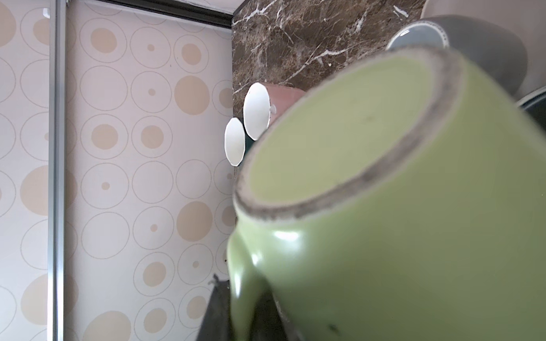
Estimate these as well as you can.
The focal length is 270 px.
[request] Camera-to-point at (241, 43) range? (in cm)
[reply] 66.0 cm
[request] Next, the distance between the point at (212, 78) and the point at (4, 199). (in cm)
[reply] 55.4 cm
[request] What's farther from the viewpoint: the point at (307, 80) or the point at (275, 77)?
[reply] the point at (275, 77)
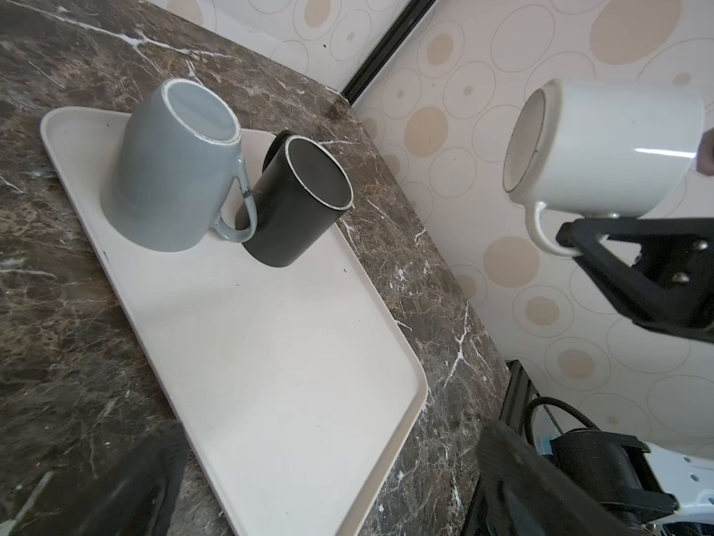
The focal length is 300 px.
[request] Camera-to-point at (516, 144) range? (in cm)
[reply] 25.1 cm
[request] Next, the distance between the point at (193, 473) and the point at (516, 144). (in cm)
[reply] 32.2 cm
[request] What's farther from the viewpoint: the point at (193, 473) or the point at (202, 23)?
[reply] the point at (202, 23)
